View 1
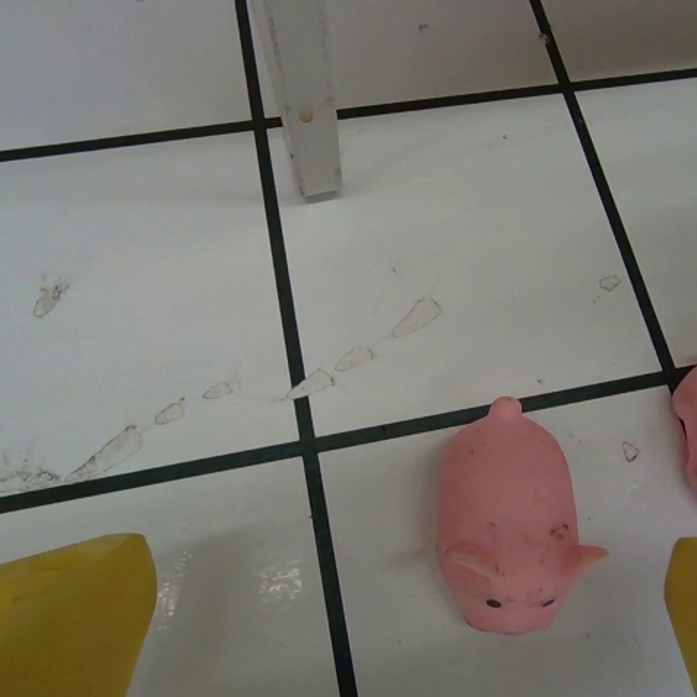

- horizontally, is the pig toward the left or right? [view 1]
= right
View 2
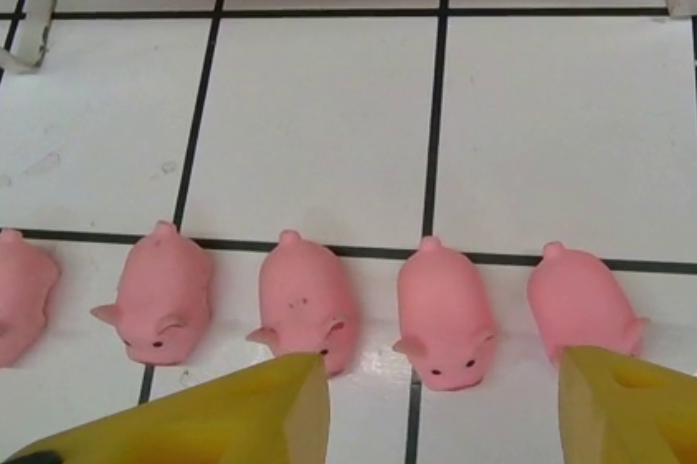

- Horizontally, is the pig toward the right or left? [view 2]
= left
